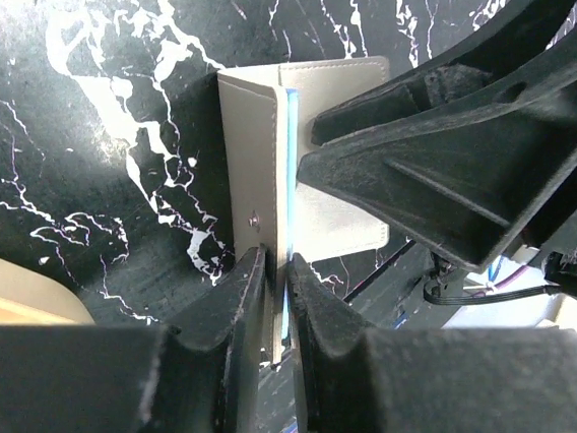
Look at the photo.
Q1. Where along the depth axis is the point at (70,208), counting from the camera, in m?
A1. roughly 0.152 metres

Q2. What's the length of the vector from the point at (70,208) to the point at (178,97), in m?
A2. roughly 0.063 metres

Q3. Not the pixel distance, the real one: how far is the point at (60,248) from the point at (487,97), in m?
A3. roughly 0.162 metres

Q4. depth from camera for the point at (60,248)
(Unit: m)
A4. roughly 0.154 metres

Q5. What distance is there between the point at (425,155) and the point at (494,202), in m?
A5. roughly 0.029 metres

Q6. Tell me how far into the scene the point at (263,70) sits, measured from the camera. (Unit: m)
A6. roughly 0.181 metres

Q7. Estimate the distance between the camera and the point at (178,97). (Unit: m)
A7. roughly 0.167 metres

